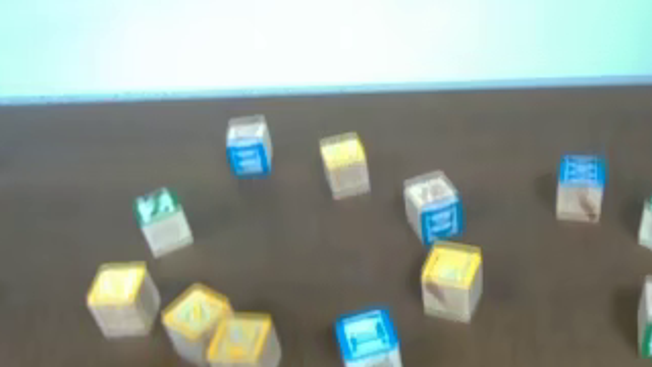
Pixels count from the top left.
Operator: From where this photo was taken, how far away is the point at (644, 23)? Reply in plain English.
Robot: Roughly 21.8 in from the viewpoint.
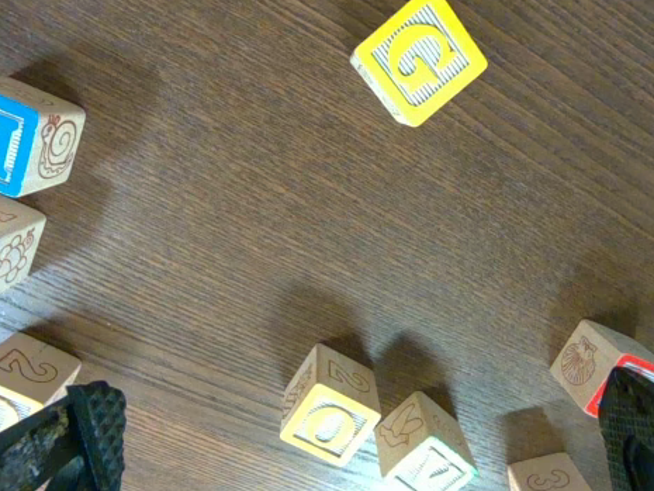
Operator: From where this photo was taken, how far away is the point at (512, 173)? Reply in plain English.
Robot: Roughly 7.1 in from the viewpoint.
